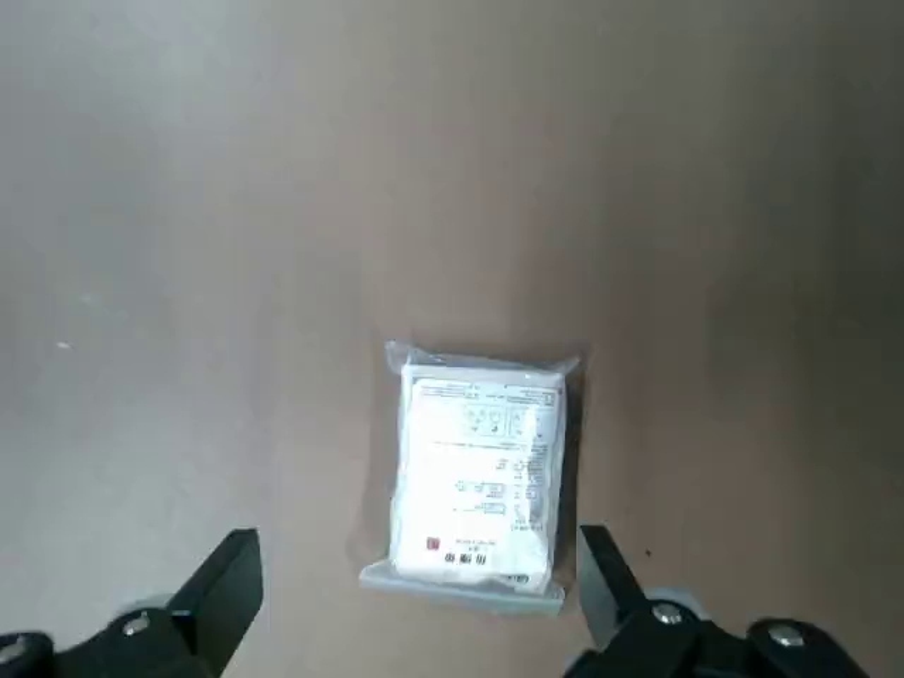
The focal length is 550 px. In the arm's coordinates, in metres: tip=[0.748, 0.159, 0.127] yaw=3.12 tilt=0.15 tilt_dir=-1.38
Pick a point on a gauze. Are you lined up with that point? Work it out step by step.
Gauze: pixel (479, 473)
Going straight down, the gripper lands at: (444, 464)
Error right in the image ≈ 0.016 m
Error up in the image ≈ -0.005 m
Image right, in the arm's axes = (cos(yaw), sin(yaw)) = (cos(3.12), sin(3.12)) = (-1.000, 0.022)
Image up, in the arm's axes = (-sin(yaw), cos(yaw)) = (-0.022, -1.000)
Move = error right × image right + error up × image up = 0.016 × (-1.000, 0.022) + (-0.005) × (-0.022, -1.000) = (-0.016, 0.005) m
Target = tip + move = (0.748, 0.159) + (-0.016, 0.005) = (0.732, 0.164) m
Length of the move = √((-0.016)² + 0.005²) = 0.017 m
Lined up (within 0.02 m)? 0.017 < 0.02, so yes
